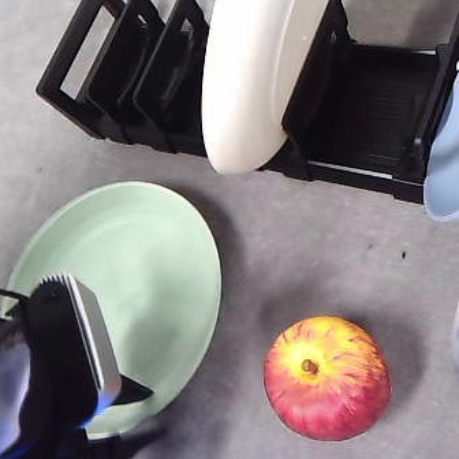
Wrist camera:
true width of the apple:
73 mm
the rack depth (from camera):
467 mm
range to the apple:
346 mm
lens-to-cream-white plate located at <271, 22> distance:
325 mm
